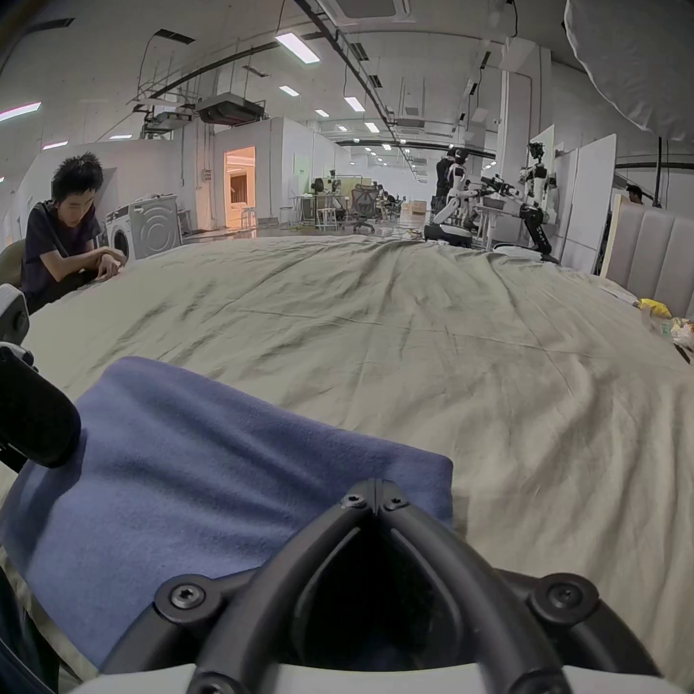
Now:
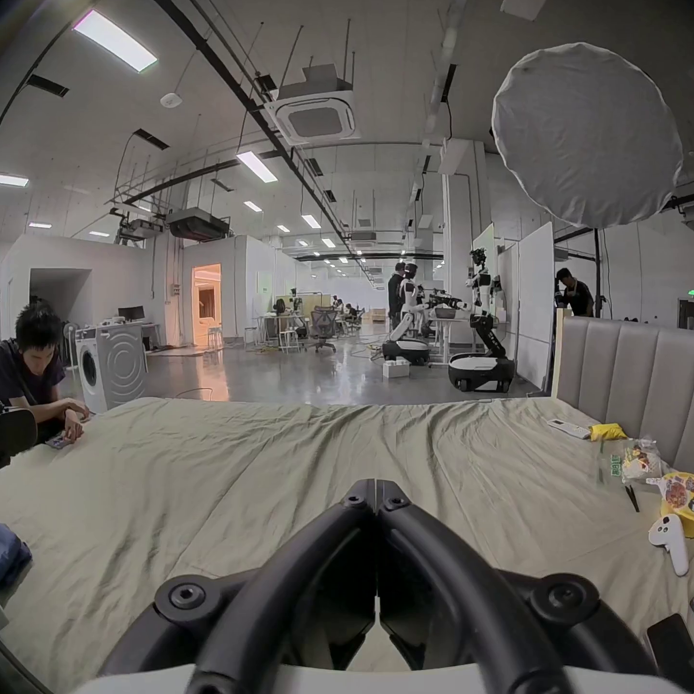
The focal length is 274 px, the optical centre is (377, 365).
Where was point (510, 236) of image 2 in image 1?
[570, 145]
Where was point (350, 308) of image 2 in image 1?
[390, 196]
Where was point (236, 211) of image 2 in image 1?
[271, 95]
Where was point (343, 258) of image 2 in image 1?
[386, 145]
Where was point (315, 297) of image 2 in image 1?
[355, 179]
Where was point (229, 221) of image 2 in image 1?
[264, 105]
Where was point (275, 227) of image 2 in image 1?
[313, 112]
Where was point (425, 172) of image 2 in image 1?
[483, 67]
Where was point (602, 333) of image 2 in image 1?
[657, 221]
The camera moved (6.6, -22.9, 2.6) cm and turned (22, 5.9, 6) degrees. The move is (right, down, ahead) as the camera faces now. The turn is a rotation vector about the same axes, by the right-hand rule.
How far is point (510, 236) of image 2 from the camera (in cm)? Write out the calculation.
Match in image 1: (570, 145)
Lens distortion: too large to triangulate
Depth ≈ 601.7 cm
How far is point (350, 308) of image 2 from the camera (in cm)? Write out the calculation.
Match in image 1: (390, 196)
Lens distortion: too large to triangulate
Depth ≈ 649.9 cm
